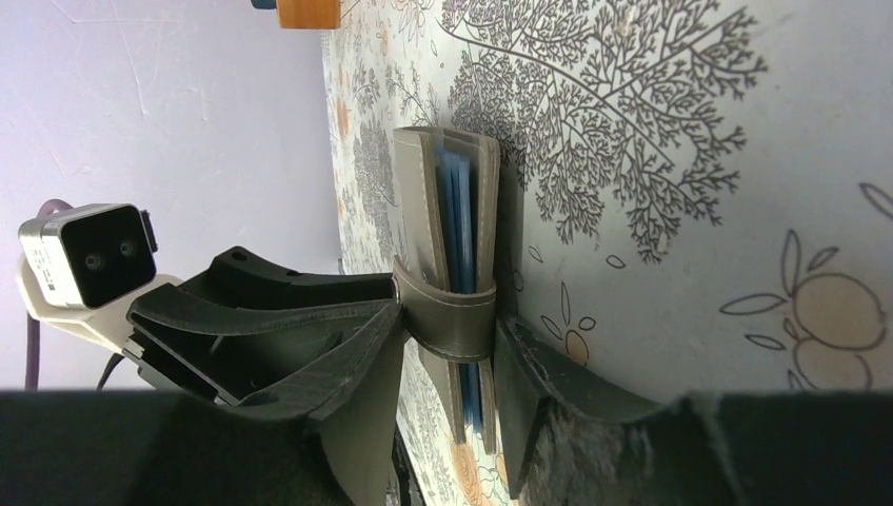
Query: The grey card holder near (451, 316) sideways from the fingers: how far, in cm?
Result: right by 0.1 cm
